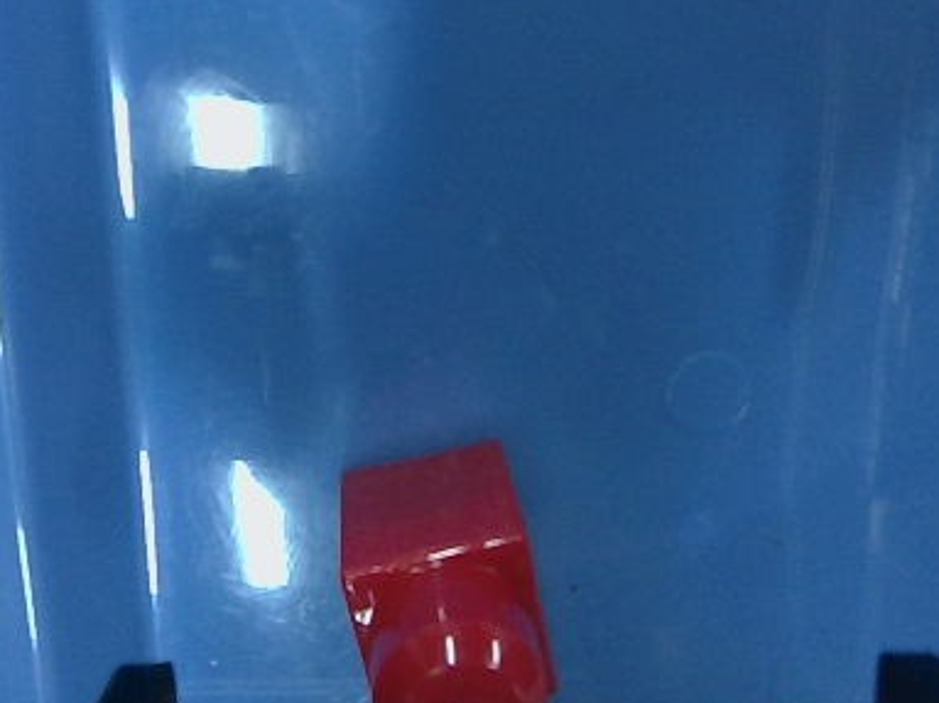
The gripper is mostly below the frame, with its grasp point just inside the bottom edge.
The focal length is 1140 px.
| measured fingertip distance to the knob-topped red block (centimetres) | 2.7 |
